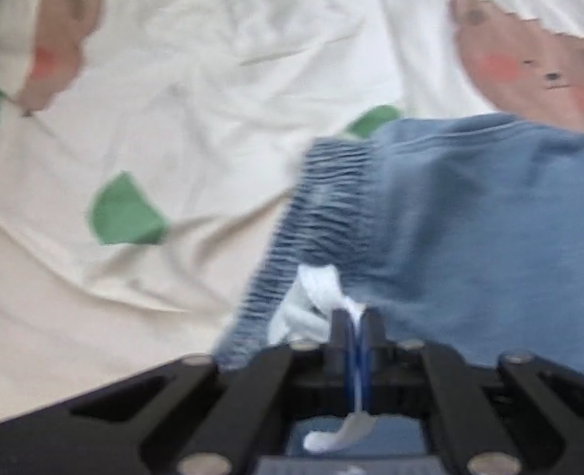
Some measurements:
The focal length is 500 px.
what depth is point x=571, y=322 at
A. 1306 mm
B. 278 mm
C. 603 mm
Answer: B
Point x=98, y=353 from point x=537, y=279, distance?
A. 312 mm
B. 197 mm
Answer: A
Can you tell me whether point x=287, y=140 or point x=406, y=284 is closer to the camera?
A. point x=287, y=140
B. point x=406, y=284
Answer: B
How far into the scene is point x=312, y=369, counting from the camera?
A. 149 mm
B. 103 mm
Answer: B
What is the distance between the camera and point x=537, y=279?
A. 449 mm
B. 314 mm
Answer: B
i need the depth for point x=98, y=353
A. 313 mm
B. 581 mm
C. 169 mm
D. 91 mm
Answer: A
